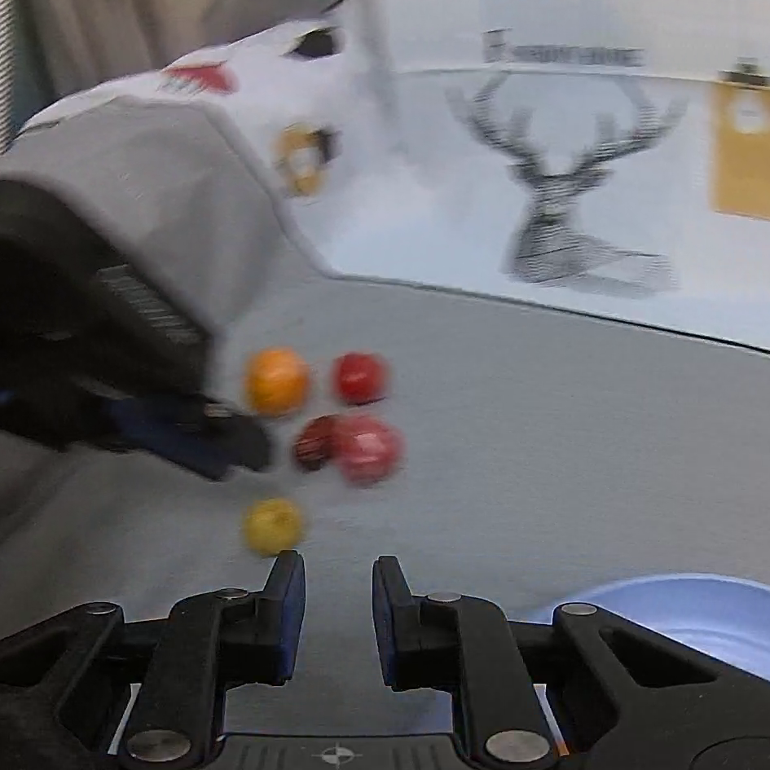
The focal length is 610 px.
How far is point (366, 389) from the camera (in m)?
0.34
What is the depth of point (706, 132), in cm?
36.1
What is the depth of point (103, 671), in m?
0.08
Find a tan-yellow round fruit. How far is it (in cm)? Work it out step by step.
Location: (274, 521)
Edges: (244, 527), (303, 527)
Size in the image = 303 - 244 = 59 px
Physical size: about 2.8 cm
Depth = focal length * physical size / size in the image = 610 * 2.8 / 59 = 28.9 cm
